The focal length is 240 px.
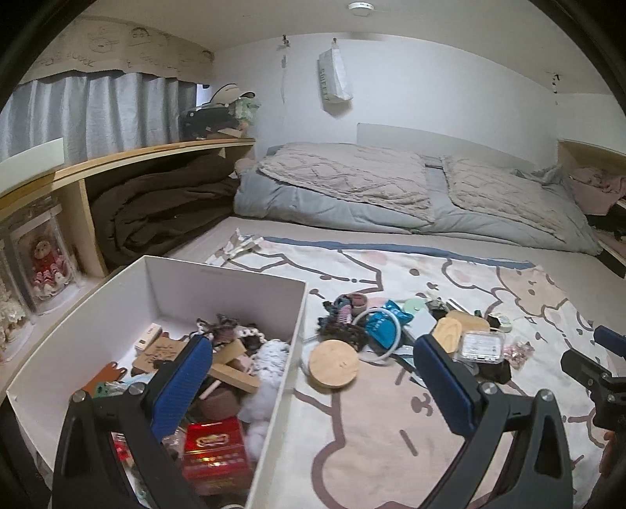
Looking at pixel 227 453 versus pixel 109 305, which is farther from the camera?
pixel 109 305

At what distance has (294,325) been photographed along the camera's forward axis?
31.5cm

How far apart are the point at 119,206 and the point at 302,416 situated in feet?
1.762

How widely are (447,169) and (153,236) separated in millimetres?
1191

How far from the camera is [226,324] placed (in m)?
0.247

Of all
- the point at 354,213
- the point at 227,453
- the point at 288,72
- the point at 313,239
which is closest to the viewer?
the point at 227,453

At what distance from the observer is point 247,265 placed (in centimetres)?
55.1

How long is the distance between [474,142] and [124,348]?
5.193ft

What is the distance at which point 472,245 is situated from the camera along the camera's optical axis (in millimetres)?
734

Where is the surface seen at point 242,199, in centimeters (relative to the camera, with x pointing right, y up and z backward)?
(-25.0, 25.5, -83.9)

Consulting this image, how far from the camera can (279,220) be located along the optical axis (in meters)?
0.873

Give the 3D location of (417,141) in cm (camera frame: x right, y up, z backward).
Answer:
(54.9, 65.8, -102.7)

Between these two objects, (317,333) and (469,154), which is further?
(469,154)

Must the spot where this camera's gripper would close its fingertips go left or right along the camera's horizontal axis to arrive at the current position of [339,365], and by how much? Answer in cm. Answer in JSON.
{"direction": "right", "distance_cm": 3.8}

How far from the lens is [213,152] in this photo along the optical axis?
874 millimetres

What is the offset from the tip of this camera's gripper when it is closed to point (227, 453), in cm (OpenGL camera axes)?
(-6.3, -10.7, -0.7)

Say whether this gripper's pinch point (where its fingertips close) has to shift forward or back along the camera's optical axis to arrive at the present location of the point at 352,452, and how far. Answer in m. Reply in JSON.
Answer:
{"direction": "forward", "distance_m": 0.067}

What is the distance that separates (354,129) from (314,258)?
875 millimetres

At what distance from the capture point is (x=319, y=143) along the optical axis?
3.479 feet

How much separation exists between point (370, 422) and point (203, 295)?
278 millimetres

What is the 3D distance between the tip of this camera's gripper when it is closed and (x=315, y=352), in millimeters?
189

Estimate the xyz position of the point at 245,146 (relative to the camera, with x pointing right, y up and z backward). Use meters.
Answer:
(-0.355, 0.668, -1.161)

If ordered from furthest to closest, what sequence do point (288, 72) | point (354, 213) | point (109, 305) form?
point (288, 72) > point (354, 213) > point (109, 305)

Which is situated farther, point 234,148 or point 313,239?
point 234,148

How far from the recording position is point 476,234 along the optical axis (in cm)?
77.7

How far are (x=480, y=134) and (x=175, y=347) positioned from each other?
1540 millimetres

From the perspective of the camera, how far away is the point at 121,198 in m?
0.400
